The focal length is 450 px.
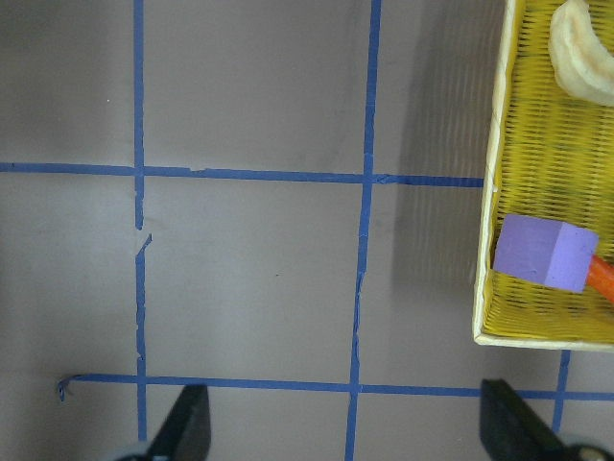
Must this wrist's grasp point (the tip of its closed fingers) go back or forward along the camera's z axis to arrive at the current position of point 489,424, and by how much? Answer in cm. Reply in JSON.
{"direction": "back", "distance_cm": 2.2}

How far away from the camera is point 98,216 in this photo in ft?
1.592

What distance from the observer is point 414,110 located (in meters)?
0.463

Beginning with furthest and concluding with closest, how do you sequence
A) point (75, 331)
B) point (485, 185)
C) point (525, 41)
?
point (75, 331), point (525, 41), point (485, 185)

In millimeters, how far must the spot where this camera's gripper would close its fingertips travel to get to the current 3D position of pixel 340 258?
329

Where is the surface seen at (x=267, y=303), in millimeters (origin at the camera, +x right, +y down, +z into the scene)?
(-46, 79, 497)

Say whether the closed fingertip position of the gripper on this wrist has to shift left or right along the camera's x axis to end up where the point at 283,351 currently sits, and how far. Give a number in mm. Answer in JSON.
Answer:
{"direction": "left", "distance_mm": 40}

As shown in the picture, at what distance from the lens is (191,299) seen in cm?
49.7

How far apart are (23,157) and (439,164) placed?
446 millimetres

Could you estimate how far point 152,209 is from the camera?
1.585ft

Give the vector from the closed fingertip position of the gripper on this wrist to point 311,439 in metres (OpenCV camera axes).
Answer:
(-0.009, 0.184, 0.360)

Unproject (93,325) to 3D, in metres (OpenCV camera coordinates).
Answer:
(-0.244, 0.105, 0.504)

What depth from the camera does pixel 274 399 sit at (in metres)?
0.514

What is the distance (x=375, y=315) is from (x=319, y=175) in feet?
0.548

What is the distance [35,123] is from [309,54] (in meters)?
0.299

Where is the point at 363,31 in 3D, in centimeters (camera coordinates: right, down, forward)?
(5.6, -20.4, 45.2)

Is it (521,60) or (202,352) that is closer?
(521,60)

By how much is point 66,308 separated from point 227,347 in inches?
7.36

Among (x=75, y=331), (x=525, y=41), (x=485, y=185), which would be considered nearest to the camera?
(x=485, y=185)

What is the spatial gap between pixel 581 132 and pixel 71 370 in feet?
2.026

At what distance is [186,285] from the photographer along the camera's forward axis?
1.625 feet

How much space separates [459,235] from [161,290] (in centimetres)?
33.3

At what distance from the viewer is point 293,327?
0.500 m

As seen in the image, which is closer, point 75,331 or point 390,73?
point 390,73

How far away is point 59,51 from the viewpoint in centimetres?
46.0

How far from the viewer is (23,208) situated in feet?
1.593
